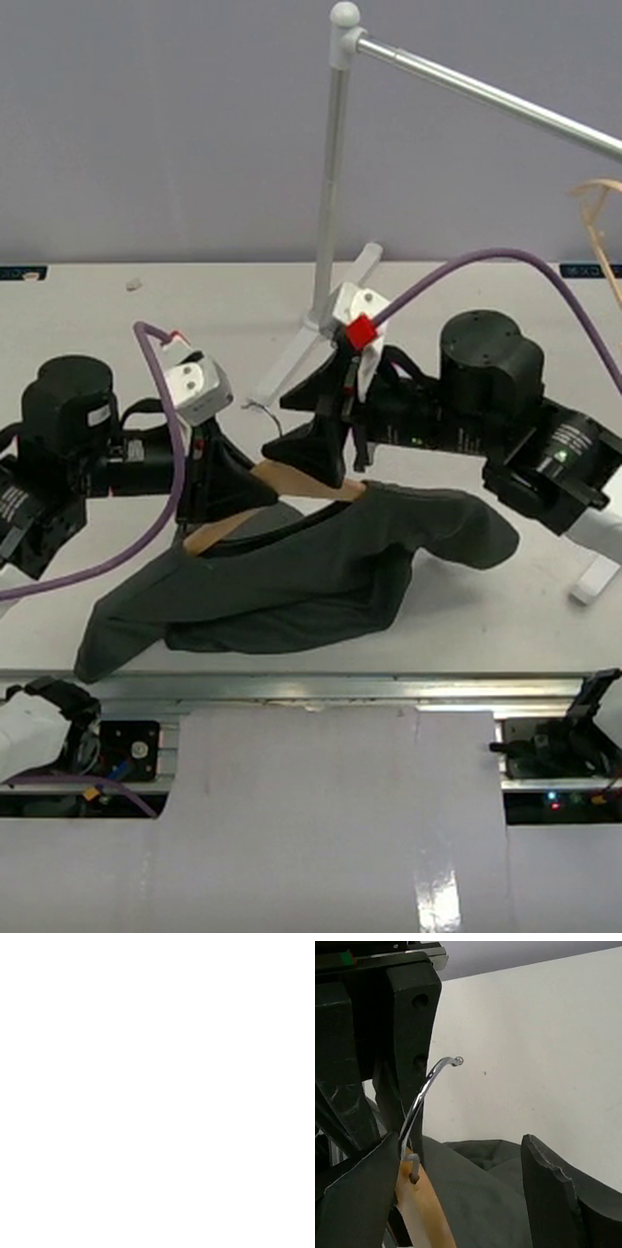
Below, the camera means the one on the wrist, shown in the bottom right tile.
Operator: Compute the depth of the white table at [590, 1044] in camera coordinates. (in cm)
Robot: 63.0 cm
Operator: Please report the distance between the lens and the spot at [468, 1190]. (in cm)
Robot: 49.3 cm
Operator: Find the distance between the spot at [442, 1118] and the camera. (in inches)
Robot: 22.2 in
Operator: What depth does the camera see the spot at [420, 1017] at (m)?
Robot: 0.154 m
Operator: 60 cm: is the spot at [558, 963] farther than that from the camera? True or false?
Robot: true
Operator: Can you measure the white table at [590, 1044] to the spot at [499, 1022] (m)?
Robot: 0.173 m
